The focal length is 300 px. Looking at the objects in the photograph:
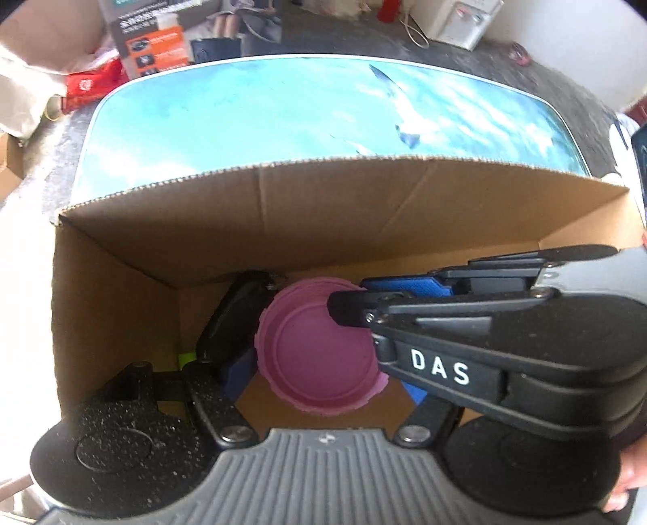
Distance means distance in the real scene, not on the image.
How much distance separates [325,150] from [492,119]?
216 millimetres

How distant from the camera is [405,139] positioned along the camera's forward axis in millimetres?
244

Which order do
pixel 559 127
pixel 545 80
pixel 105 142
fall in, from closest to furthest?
pixel 105 142, pixel 559 127, pixel 545 80

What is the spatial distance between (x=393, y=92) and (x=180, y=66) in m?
0.742

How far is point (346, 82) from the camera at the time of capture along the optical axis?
0.250m

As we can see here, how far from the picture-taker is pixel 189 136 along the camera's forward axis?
212 mm

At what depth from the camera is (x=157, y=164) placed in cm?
20.2

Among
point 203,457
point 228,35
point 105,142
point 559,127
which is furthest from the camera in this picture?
point 228,35

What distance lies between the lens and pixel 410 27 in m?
0.989

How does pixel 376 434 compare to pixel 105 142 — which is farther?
pixel 105 142

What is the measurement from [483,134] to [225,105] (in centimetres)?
26.0

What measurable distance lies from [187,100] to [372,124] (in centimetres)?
17.2

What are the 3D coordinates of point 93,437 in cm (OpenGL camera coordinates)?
(-5.5, -3.8, -4.8)

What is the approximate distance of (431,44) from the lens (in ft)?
3.222

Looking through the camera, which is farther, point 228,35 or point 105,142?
point 228,35

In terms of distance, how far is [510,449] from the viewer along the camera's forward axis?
1.94 inches

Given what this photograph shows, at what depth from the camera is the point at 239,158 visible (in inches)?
8.45

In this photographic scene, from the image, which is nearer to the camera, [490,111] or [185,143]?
[185,143]

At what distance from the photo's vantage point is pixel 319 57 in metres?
0.255

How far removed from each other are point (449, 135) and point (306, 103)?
140 millimetres

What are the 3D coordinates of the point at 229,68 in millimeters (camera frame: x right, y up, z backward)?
(-95, 207, -235)

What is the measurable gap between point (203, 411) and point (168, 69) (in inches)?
37.03

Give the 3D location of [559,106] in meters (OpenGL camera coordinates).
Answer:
(1.319, 0.966, -1.110)
